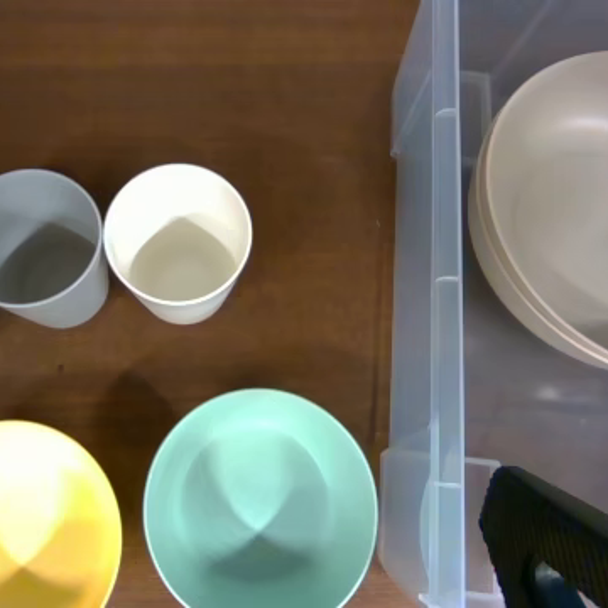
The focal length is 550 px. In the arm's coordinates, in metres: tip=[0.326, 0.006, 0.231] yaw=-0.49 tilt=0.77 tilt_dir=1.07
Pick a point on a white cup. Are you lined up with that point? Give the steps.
White cup: pixel (176, 242)
Spot straight below the gripper: (220, 489)
Gap right in the image ≈ -0.030 m
Gap up in the image ≈ 0.153 m
Image right, in the arm's axes = (cos(yaw), sin(yaw)) = (cos(-0.49), sin(-0.49)) = (0.882, -0.471)
Image up, in the arm's axes = (-sin(yaw), cos(yaw)) = (0.471, 0.882)
Move = gap right * image right + gap up * image up = -0.030 * (0.882, -0.471) + 0.153 * (0.471, 0.882) = (0.046, 0.149) m
Target = tip + move = (0.326, 0.006) + (0.046, 0.149) = (0.372, 0.155) m
Distance to move = sqrt(0.046^2 + 0.149^2) = 0.156 m
Lined up (within 0.02 m)? 0.156 >= 0.02, so no
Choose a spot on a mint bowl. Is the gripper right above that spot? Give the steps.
Mint bowl: pixel (260, 497)
Spot straight below the gripper: (220, 489)
Gap right in the image ≈ 0.024 m
Gap up in the image ≈ -0.004 m
Image right, in the arm's axes = (cos(yaw), sin(yaw)) = (cos(-0.49), sin(-0.49)) = (0.882, -0.471)
Image up, in the arm's axes = (-sin(yaw), cos(yaw)) = (0.471, 0.882)
Move = gap right * image right + gap up * image up = 0.024 * (0.882, -0.471) + (-0.004) * (0.471, 0.882) = (0.019, -0.015) m
Target = tip + move = (0.326, 0.006) + (0.019, -0.015) = (0.345, -0.009) m
Distance to move = sqrt(0.019^2 + (-0.015)^2) = 0.024 m
Lined up (within 0.02 m)? 0.024 >= 0.02, so no
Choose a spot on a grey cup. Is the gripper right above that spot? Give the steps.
Grey cup: pixel (32, 245)
Spot straight below the gripper: (220, 489)
Gap right in the image ≈ -0.120 m
Gap up in the image ≈ 0.144 m
Image right, in the arm's axes = (cos(yaw), sin(yaw)) = (cos(-0.49), sin(-0.49)) = (0.882, -0.471)
Image up, in the arm's axes = (-sin(yaw), cos(yaw)) = (0.471, 0.882)
Move = gap right * image right + gap up * image up = -0.120 * (0.882, -0.471) + 0.144 * (0.471, 0.882) = (-0.038, 0.184) m
Target = tip + move = (0.326, 0.006) + (-0.038, 0.184) = (0.288, 0.190) m
Distance to move = sqrt((-0.038)^2 + 0.184^2) = 0.188 m
Lined up (within 0.02 m)? 0.188 >= 0.02, so no
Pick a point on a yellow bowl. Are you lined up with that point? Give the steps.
Yellow bowl: pixel (16, 517)
Spot straight below the gripper: (220, 489)
Gap right in the image ≈ -0.119 m
Gap up in the image ≈ -0.017 m
Image right, in the arm's axes = (cos(yaw), sin(yaw)) = (cos(-0.49), sin(-0.49)) = (0.882, -0.471)
Image up, in the arm's axes = (-sin(yaw), cos(yaw)) = (0.471, 0.882)
Move = gap right * image right + gap up * image up = -0.119 * (0.882, -0.471) + (-0.017) * (0.471, 0.882) = (-0.113, 0.041) m
Target = tip + move = (0.326, 0.006) + (-0.113, 0.041) = (0.213, 0.047) m
Distance to move = sqrt((-0.113)^2 + 0.041^2) = 0.120 m
Lined up (within 0.02 m)? 0.120 >= 0.02, so no
